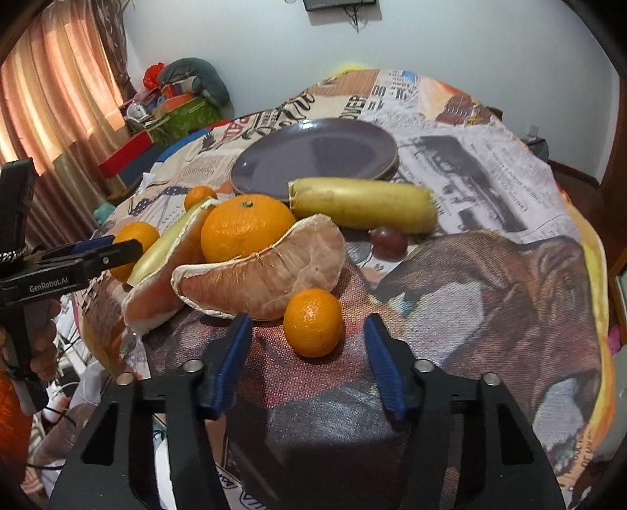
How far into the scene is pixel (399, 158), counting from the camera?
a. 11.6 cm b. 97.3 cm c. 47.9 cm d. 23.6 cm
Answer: d.
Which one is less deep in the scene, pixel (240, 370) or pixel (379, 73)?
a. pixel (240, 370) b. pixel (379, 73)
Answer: a.
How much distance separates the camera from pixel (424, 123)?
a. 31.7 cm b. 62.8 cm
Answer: a.
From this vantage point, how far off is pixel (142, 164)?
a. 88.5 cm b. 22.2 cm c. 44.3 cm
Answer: a.
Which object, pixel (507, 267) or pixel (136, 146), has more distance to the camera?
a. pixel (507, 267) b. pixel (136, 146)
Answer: b.
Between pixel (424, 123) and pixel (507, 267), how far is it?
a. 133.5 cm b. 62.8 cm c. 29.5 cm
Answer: c.
